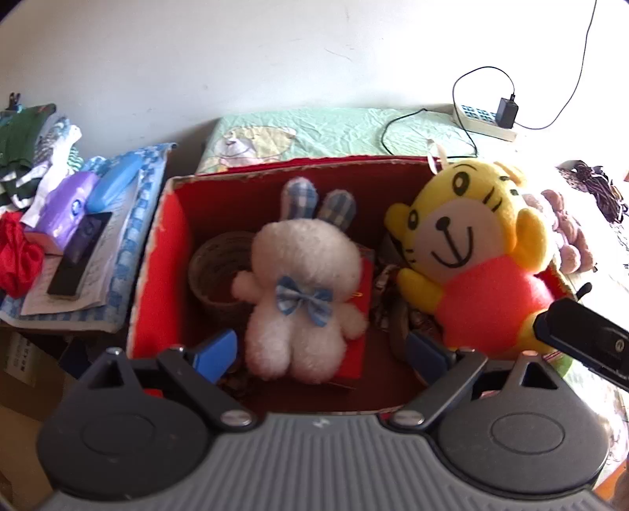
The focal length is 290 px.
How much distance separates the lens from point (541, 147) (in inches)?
27.26

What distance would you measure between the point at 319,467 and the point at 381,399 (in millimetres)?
216

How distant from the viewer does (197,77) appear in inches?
18.87

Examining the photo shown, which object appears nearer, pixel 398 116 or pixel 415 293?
pixel 415 293

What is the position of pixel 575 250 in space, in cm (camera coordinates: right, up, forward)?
(36.2, 1.5, 30.5)

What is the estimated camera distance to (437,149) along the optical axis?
0.752ft

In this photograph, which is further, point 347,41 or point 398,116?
point 398,116

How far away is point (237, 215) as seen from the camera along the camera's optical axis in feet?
0.82

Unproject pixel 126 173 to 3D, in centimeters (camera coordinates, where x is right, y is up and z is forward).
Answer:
(-35.0, 15.6, 41.5)

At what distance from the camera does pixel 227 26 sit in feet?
1.33

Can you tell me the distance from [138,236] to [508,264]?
44.6cm

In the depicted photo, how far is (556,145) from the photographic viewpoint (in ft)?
2.24

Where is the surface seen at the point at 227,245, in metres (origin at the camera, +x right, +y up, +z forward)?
(-0.092, 0.015, 0.268)

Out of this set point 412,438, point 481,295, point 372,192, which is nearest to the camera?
point 412,438

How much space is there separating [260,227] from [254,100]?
43.4 centimetres

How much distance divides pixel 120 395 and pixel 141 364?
0.084 ft

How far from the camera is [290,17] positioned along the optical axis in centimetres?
41.1

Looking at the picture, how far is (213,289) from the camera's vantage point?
282 millimetres

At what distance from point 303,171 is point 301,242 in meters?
0.07

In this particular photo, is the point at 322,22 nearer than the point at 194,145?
Yes

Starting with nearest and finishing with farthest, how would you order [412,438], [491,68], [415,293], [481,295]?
[412,438], [481,295], [415,293], [491,68]

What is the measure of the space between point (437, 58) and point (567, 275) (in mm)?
512

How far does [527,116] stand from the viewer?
607mm
